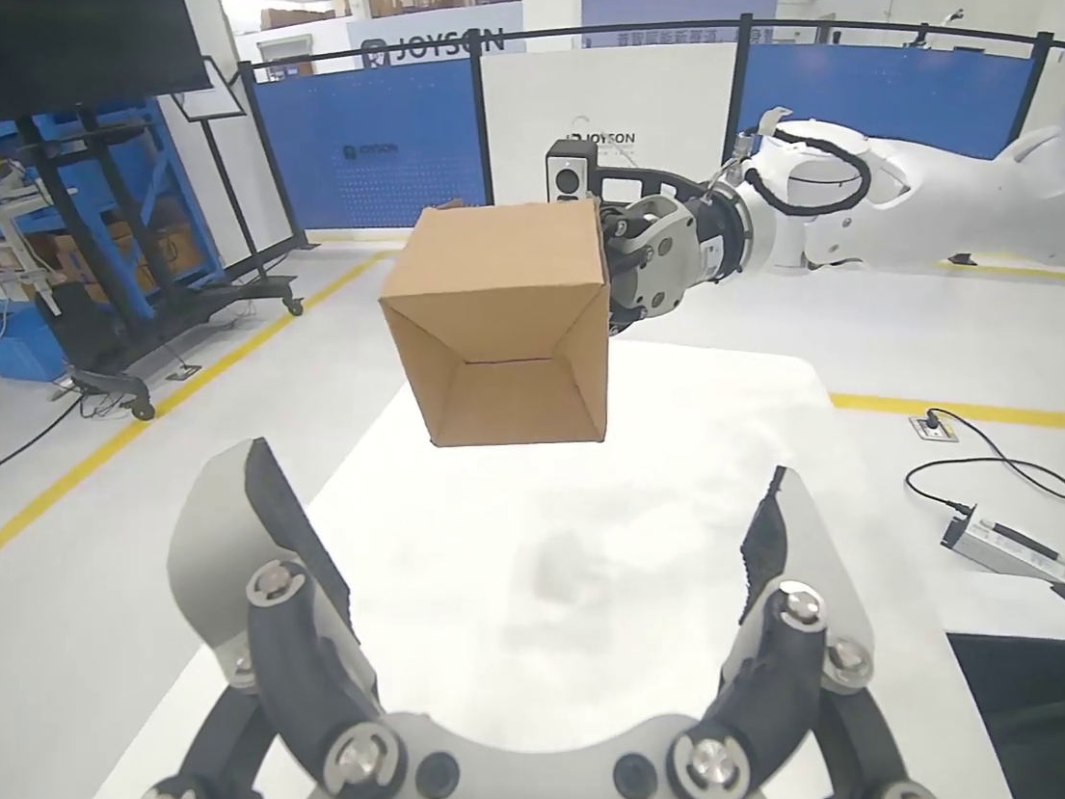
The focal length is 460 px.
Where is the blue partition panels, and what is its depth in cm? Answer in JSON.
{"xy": [387, 142], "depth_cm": 281.7}
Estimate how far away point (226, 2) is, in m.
2.808
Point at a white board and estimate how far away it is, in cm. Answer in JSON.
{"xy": [620, 97], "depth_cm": 245.4}
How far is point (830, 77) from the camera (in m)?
2.203
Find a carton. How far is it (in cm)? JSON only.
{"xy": [497, 321], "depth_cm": 17.4}
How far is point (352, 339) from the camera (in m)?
2.158
